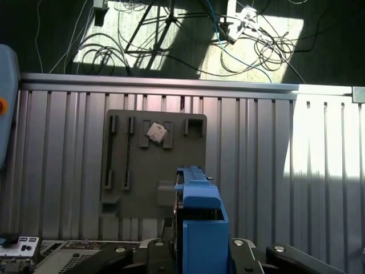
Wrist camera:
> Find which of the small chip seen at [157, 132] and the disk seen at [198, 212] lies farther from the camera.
The small chip lies farther out.
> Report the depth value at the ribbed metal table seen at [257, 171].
The depth is 48.1 centimetres.
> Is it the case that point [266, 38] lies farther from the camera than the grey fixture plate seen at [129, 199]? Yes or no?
Yes
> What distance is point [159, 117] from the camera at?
About 46.5 centimetres from the camera.
